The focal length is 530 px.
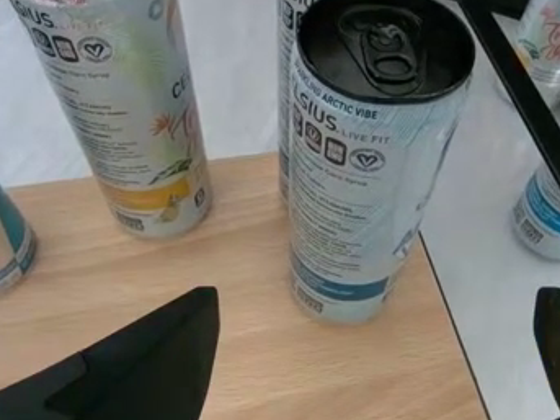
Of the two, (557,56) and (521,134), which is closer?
(557,56)

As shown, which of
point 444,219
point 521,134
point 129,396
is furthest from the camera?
point 521,134

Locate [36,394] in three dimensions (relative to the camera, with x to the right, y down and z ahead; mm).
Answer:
(-29, 22, 65)

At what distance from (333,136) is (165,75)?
0.089 meters

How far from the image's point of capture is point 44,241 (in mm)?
301

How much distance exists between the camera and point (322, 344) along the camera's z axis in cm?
26.6

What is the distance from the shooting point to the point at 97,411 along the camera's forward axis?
63 millimetres

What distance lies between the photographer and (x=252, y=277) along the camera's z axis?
286 millimetres

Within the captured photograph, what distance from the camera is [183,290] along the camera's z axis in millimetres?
282

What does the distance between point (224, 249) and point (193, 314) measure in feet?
0.671

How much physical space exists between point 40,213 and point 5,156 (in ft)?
0.356

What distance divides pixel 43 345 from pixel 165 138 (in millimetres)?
121

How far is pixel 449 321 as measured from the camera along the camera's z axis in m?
0.274

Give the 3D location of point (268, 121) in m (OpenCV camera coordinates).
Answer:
(-0.008, -0.068, 0.414)

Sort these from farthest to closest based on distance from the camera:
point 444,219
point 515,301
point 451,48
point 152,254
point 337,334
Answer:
point 444,219
point 515,301
point 152,254
point 337,334
point 451,48

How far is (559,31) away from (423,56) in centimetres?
27.3

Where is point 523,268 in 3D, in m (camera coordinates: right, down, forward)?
(0.164, 0.040, 0.343)

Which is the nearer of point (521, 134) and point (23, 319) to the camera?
point (23, 319)

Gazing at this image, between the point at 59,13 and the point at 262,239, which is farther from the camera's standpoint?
the point at 262,239

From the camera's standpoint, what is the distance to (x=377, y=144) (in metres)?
0.154

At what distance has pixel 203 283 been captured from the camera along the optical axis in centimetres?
28.3

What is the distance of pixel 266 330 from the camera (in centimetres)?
27.0

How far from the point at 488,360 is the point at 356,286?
13.6 centimetres
